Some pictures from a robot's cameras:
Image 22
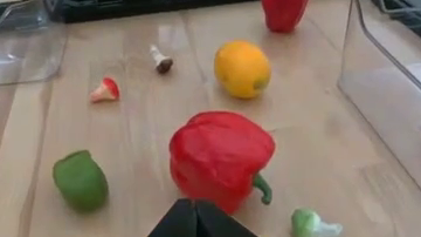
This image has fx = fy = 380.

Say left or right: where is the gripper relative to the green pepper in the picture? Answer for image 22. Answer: right
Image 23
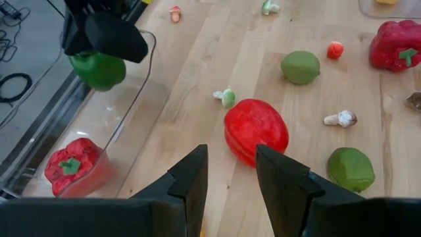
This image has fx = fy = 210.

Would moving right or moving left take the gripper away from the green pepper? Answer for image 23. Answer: right
